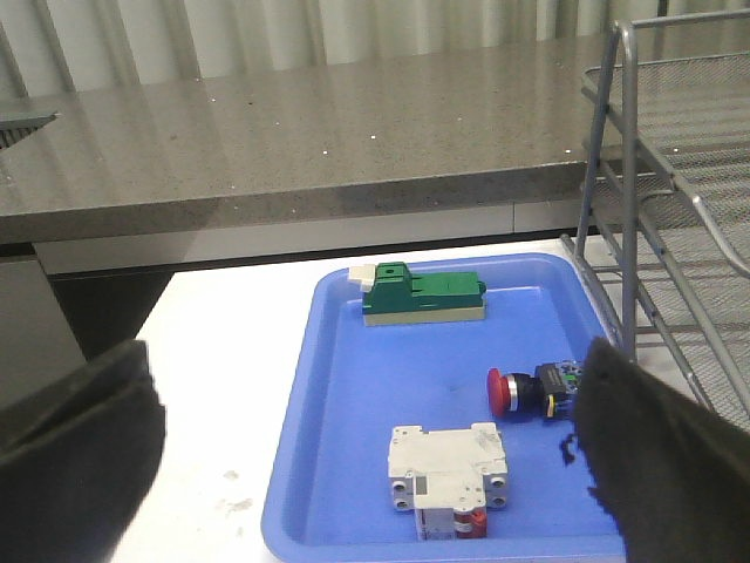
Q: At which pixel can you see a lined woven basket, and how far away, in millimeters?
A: I can't see the lined woven basket here.
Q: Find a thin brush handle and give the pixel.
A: I don't see a thin brush handle.
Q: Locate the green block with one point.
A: column 422, row 294
